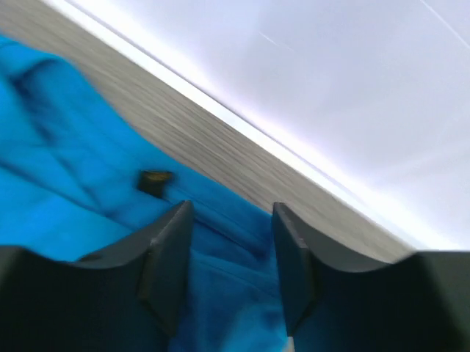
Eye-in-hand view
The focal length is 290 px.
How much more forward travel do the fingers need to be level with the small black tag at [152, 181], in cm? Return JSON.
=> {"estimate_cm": 1}
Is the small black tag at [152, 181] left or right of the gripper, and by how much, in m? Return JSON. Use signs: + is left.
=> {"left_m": 0.04}
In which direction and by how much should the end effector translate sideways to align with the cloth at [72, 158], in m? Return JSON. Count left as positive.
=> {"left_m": 0.08}
